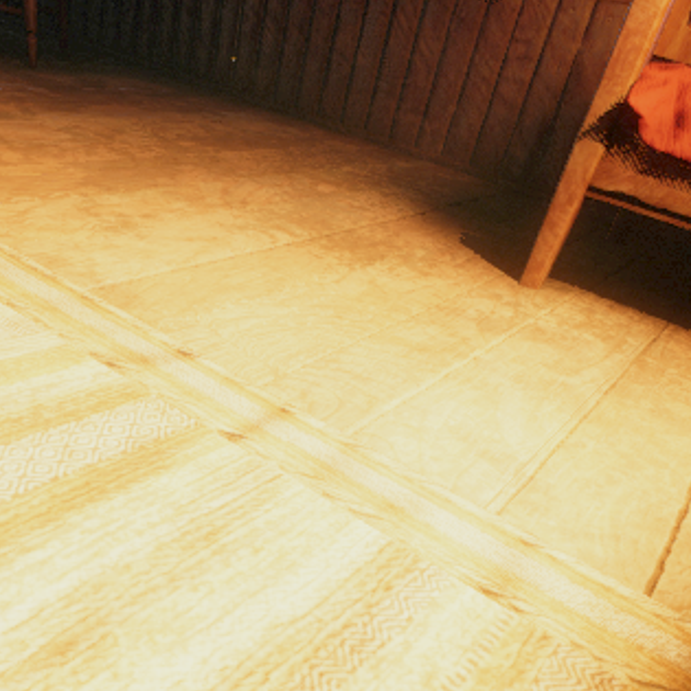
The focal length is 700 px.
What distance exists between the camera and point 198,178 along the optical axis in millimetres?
2500

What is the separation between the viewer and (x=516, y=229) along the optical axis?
9.51 feet

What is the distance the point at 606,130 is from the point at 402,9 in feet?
6.64

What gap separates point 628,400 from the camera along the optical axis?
5.35 feet

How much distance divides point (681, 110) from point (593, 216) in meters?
1.54

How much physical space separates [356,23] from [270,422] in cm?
324

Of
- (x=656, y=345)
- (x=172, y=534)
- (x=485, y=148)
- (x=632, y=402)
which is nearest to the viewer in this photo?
(x=172, y=534)

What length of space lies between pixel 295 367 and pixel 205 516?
22.7 inches

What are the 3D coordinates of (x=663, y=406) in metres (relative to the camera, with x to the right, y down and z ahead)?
(0.70, 0.15, 1.65)

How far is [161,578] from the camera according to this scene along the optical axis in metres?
0.72

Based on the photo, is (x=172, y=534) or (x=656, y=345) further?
(x=656, y=345)

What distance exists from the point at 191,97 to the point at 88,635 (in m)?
3.73

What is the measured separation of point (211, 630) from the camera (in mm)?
676

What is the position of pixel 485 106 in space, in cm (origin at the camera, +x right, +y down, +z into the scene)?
(63, -107, 363)

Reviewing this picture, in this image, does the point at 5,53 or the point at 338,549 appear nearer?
the point at 338,549

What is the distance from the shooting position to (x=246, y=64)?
14.0ft

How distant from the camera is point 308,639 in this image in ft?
2.30

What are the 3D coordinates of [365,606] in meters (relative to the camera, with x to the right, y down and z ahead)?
(0.02, 0.30, 0.77)

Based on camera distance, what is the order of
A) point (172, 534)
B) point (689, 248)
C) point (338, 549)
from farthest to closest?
1. point (689, 248)
2. point (338, 549)
3. point (172, 534)

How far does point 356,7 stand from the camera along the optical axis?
3853mm

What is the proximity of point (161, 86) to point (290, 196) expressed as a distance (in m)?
1.93

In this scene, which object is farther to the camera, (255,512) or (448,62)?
(448,62)

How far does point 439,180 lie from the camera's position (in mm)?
3422
